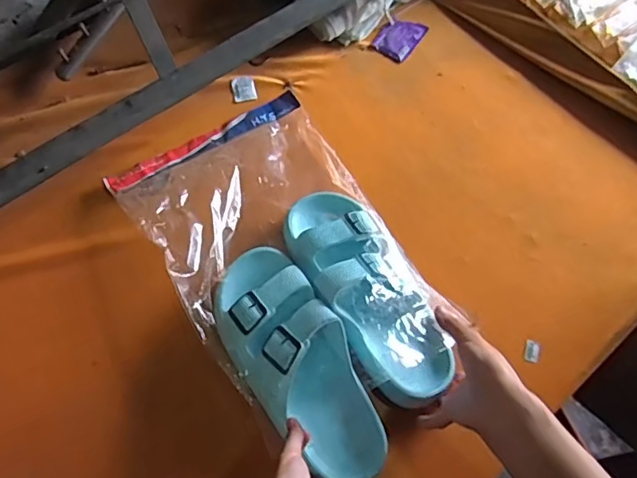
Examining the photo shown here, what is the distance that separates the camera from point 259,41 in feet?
1.92

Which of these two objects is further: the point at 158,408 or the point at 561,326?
the point at 561,326

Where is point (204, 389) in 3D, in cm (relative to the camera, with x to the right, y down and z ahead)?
(-12.1, 15.5, 55.7)

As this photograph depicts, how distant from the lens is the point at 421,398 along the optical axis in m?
0.53

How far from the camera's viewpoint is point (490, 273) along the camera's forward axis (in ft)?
2.10

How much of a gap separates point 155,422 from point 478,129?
532mm

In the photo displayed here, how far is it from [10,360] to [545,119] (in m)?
0.70

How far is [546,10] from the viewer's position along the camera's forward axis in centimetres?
80.3

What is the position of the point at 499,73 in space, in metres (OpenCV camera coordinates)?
(0.250, -0.233, 0.749)

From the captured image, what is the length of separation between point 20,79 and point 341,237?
46.1 cm

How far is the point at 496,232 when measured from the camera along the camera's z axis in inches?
26.13

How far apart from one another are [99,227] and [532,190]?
1.743 feet

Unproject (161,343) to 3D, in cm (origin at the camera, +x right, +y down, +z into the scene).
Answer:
(-16.9, 11.1, 56.5)

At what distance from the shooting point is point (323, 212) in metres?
0.60

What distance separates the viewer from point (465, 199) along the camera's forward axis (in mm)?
682

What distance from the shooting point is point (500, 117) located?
724 millimetres

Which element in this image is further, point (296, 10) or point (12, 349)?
point (296, 10)

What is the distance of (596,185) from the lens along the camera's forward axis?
0.69 m

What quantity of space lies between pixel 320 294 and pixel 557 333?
10.34 inches

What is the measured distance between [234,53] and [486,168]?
1.156 feet

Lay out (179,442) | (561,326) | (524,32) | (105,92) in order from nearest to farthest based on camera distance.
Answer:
(179,442), (561,326), (105,92), (524,32)

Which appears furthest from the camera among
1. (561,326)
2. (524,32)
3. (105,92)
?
(524,32)

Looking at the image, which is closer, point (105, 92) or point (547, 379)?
point (547, 379)
